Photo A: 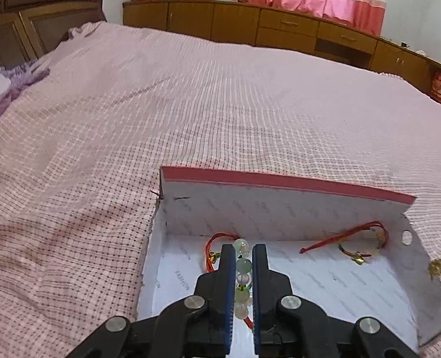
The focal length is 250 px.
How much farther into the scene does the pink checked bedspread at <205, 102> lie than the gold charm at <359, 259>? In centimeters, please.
26.6 cm.
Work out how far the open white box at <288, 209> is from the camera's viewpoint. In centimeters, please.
24.2 cm.
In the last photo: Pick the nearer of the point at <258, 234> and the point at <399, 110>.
The point at <258, 234>.
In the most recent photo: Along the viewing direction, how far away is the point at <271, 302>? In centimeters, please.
7.8 cm.
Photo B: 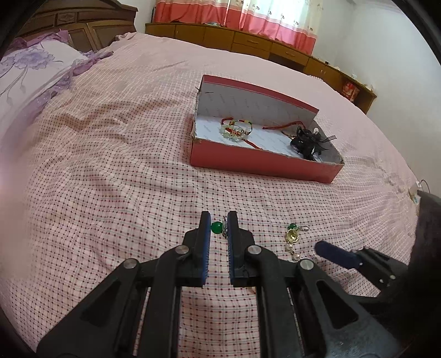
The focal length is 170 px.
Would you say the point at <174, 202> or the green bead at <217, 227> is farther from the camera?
The point at <174, 202>.
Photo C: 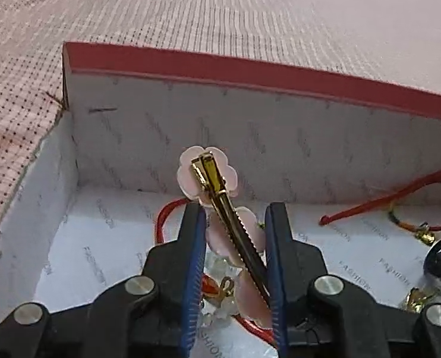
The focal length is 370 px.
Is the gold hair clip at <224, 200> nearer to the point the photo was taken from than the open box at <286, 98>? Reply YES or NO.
YES.
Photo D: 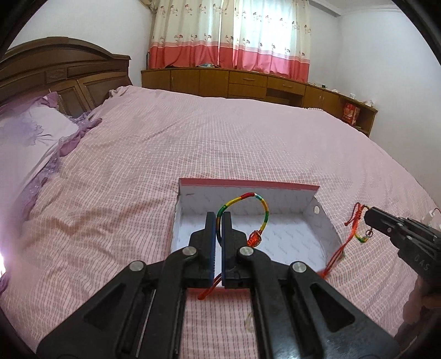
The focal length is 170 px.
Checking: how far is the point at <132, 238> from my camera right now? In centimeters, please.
25.0 cm.
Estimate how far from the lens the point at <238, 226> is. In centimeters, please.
31.1 cm.
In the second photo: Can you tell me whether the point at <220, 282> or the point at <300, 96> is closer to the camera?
The point at <220, 282>.
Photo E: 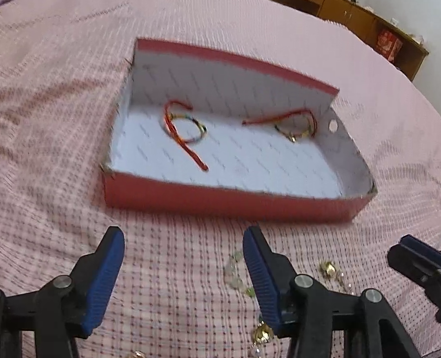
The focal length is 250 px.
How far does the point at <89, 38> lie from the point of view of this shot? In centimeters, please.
37.0 cm.
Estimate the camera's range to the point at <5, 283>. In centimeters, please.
10.9 cm.
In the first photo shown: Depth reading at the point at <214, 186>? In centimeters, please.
22.4 cm.
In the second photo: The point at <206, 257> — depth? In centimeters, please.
7.6 cm.
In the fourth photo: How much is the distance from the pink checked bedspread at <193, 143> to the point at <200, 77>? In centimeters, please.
175.7 cm.
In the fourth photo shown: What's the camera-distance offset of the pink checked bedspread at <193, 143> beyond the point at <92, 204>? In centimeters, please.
27.4 cm.
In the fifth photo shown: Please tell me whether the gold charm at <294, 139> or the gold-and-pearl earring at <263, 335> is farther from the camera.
The gold charm.
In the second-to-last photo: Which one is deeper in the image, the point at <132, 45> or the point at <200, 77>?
The point at <200, 77>.
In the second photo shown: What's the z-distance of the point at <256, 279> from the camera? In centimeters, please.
6.5 cm.
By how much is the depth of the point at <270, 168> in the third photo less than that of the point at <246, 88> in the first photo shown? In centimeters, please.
40.7 cm.
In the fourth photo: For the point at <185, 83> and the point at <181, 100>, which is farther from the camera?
The point at <185, 83>.
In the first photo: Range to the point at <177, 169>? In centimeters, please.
21.2 cm.
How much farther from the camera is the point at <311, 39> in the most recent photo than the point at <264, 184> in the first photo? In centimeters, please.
50.3 cm.
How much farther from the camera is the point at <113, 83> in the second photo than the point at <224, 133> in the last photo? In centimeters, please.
6.1 cm.
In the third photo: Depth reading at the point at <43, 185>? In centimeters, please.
15.3 cm.
